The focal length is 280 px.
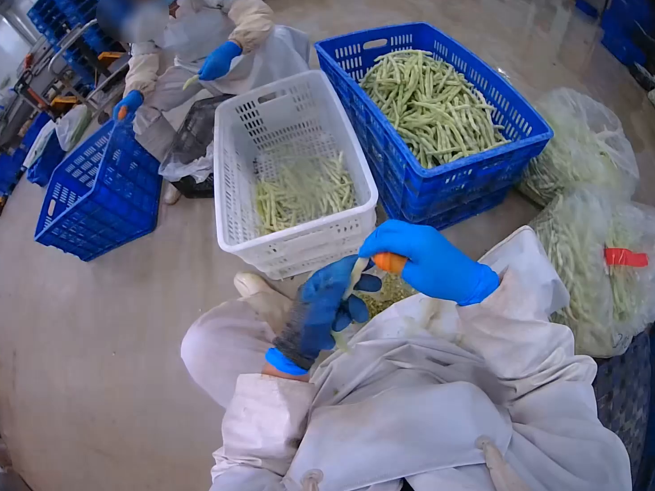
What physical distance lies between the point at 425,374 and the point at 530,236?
0.305 metres

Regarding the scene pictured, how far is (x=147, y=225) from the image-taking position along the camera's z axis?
3.714 ft

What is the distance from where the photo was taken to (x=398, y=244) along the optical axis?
0.938ft

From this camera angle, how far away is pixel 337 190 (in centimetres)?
97.6

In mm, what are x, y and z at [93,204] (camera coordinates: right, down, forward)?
(-1009, -205, 860)

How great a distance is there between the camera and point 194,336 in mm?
452

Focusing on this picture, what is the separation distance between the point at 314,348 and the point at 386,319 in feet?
1.179

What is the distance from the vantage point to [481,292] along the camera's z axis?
0.836ft

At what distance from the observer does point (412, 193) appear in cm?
62.8

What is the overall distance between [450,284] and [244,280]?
0.740 metres

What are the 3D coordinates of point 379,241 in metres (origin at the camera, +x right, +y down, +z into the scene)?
(0.058, -0.005, 0.305)

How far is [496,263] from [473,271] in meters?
0.202

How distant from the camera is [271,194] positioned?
1007mm

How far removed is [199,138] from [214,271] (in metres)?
0.660

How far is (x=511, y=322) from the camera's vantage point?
8.94 inches

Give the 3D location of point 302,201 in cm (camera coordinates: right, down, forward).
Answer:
(-9.4, -16.6, 101.5)

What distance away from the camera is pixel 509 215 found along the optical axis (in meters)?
0.932
